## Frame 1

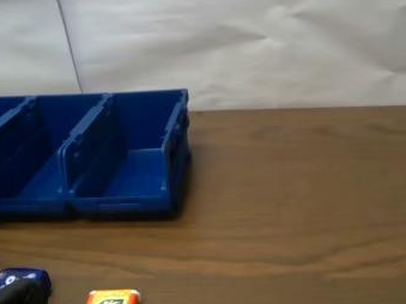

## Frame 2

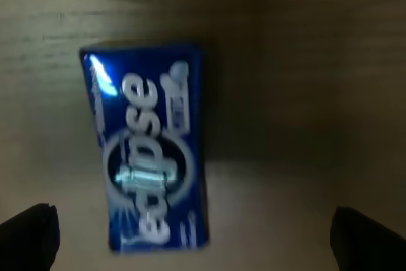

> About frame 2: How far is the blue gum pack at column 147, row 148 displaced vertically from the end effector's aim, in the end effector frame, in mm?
You need 10 mm up.
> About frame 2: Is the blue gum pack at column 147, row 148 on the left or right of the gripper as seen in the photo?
I'd say left.
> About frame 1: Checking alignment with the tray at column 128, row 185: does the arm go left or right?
Pretty sure it's left.
